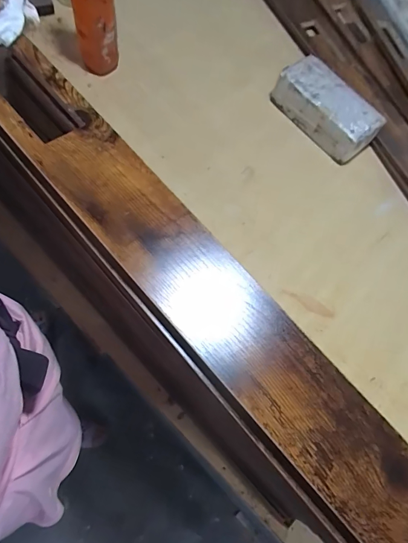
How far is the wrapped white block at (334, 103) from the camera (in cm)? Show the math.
Opposite edges: (282, 71), (367, 147)
True size: about 22.3 cm
Size in the image = sqrt((367 - 282)^2 + (147 - 71)^2) = 114 px
Focal length: about 350 px
Distance from the camera = focal length * true size / size in the image = 350 * 22.3 / 114 = 68.5 cm
